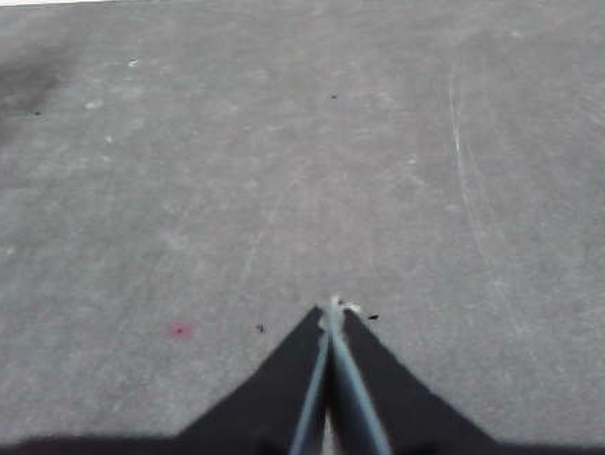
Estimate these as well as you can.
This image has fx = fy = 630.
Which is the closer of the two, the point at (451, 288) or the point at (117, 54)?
The point at (451, 288).
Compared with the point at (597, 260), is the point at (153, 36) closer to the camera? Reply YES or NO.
NO.
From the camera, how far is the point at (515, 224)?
About 13.6 inches.
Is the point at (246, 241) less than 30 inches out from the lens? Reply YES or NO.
YES.
